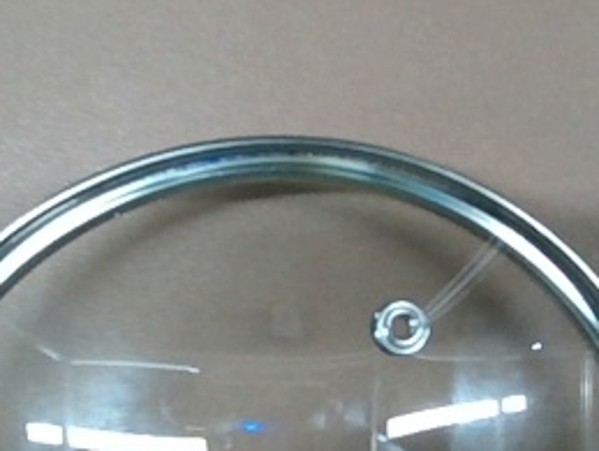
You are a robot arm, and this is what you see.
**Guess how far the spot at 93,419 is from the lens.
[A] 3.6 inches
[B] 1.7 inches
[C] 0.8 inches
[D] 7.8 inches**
D

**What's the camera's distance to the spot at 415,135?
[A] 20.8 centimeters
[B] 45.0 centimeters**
A

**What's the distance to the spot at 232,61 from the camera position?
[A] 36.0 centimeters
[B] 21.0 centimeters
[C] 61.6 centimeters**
B

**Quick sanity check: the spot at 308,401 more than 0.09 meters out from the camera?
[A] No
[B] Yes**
B

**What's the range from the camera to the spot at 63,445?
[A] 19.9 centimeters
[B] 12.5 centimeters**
A

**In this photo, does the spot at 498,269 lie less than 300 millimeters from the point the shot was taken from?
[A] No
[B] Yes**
B

